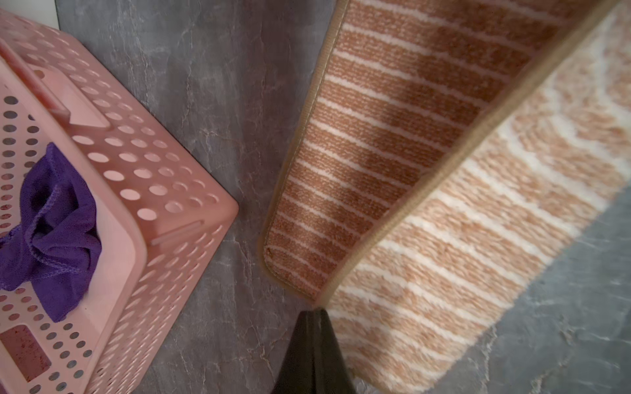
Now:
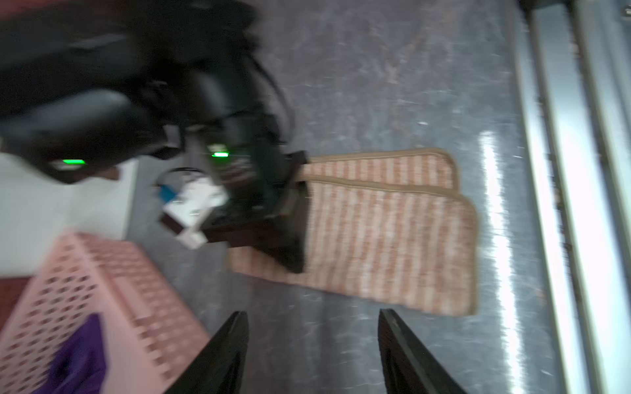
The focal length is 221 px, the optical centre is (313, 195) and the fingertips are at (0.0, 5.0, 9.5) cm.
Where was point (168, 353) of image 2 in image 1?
[137, 178]
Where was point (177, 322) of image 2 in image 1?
[153, 146]
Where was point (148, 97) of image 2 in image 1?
out of view
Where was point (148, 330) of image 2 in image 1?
[99, 143]
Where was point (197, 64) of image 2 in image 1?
out of view
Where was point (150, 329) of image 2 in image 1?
[103, 143]
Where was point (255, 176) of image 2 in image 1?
out of view
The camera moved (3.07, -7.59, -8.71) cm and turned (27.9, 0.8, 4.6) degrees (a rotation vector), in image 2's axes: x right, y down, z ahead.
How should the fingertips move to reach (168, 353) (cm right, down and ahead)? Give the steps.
Same point in image 1: (137, 178)
Lens distortion: small
With the camera's turn undone = (137, 178) rotated by (-27.9, -0.8, -4.6) degrees = (117, 308)
Parallax in x = 117 - 168 = -51 px
Pixels from centre = 117 - 313 = -196 px
Depth = (focal length * move right - pixels from centre * move ahead) / parallax = (221 * 3.07 - (-196) * (-8.71)) / (-51) = (678.47 - 1707.16) / (-51) = -1028.69 / (-51) = 20.2 cm
Right of the camera ~ -13.3 cm
Down from the camera ~ 13.6 cm
From the fingertips = (right, down, depth) - fingertips = (-13.3, 13.6, 20.2) - (0.0, 5.0, 9.5) = (-13.3, 8.6, 10.7) cm
Is that point where the fingertips would close? no
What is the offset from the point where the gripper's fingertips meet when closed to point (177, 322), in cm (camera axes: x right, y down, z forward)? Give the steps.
Same point in image 1: (153, 146)
Lens distortion: small, but non-square pixels can throw off triangulation
Estimated depth ~ 24.1 cm
Right of the camera ~ -14.8 cm
Down from the camera ~ 13.0 cm
From the fingertips = (right, down, depth) - fingertips = (-14.8, 13.0, 24.1) - (0.0, 5.0, 9.5) = (-14.8, 8.0, 14.6) cm
Is that point where the fingertips would close? no
